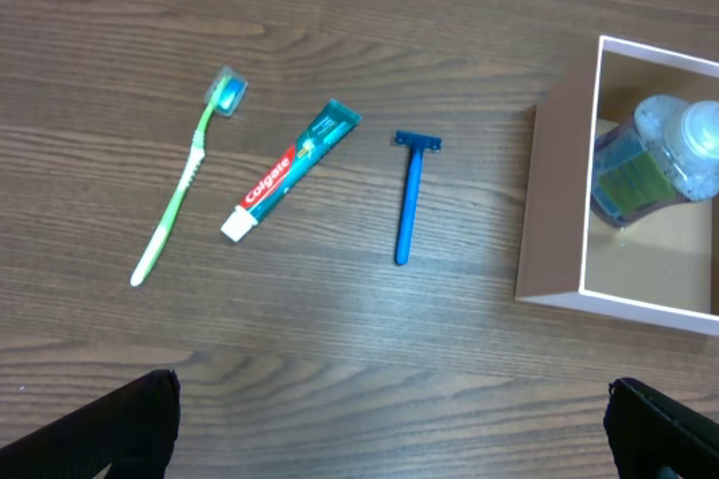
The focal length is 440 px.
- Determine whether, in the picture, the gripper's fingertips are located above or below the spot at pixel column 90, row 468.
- Above
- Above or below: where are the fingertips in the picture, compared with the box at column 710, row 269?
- Below
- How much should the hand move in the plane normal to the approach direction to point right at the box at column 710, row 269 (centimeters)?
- Right by 28.9 cm, down by 12.9 cm
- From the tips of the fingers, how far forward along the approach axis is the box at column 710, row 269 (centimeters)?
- 27.5 cm
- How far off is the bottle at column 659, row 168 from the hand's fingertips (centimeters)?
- 28.6 cm
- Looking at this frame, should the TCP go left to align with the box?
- No
